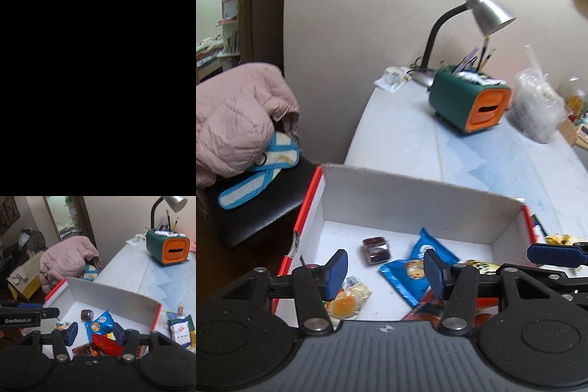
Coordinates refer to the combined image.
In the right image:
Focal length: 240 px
[request] How far away from the viewer does the white box at pixel 420,202 sit (inches)?
[reply] 11.9 inches or so.
[request] Say how far the orange jelly sachet at pixel 346,302 is from the point at 349,2. Measure in inches.
[reply] Around 39.7 inches, point to point.
[request] Camera distance of the orange jelly sachet at pixel 346,302 (inches)?
[reply] It's 9.2 inches away.
[request] distance from camera to the point at 260,163 (inches)?
[reply] 29.6 inches, roughly.
[request] Tell me: the point at 280,353 or the point at 375,279, which is nearer the camera?
[reply] Closer: the point at 280,353
